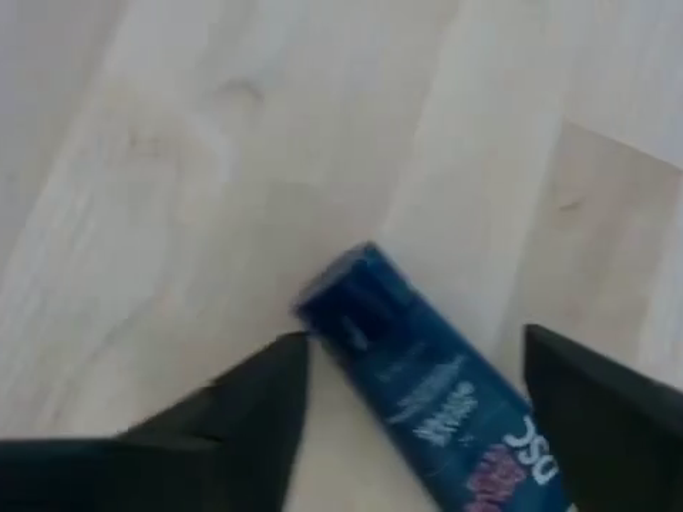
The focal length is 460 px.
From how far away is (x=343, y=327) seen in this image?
0.350 feet

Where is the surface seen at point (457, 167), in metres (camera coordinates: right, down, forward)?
(0.035, -0.027, 0.138)

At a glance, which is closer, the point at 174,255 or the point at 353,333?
the point at 353,333

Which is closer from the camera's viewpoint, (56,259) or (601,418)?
(601,418)

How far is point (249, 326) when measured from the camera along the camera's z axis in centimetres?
12.9

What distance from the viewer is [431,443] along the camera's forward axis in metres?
0.10

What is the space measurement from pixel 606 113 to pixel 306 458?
0.462 feet

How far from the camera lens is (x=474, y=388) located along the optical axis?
0.343 feet

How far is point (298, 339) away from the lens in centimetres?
9.9

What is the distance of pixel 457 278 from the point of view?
135 millimetres

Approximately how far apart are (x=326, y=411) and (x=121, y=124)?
0.10m

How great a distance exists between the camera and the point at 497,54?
142 millimetres

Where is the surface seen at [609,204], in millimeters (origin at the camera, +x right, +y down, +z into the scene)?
(85, -17, 141)

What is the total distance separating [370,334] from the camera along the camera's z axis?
4.15 inches

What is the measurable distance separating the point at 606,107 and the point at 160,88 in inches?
5.41

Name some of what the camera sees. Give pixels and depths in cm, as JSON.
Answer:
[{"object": "dark blue tube", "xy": [427, 387], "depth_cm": 10.4}]

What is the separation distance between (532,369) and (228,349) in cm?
7.8
